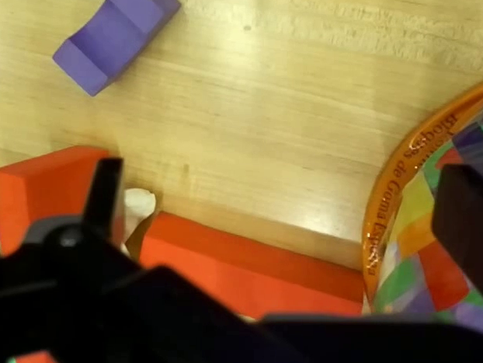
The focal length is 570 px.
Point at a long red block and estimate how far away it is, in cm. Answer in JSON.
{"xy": [265, 280], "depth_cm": 37.6}
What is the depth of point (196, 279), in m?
0.39
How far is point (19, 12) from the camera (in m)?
0.41
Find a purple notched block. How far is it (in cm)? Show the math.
Position in the image: (95, 54)
Edge pixels: (95, 12), (140, 51)
Size in the image = √((140 − 95)² + (51 − 12)²) = 60 px
Actual size ≈ 3.8 cm
Distance = focal length × actual size / size in the image = 570 × 3.8 / 60 = 36.1 cm
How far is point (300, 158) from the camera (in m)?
0.38
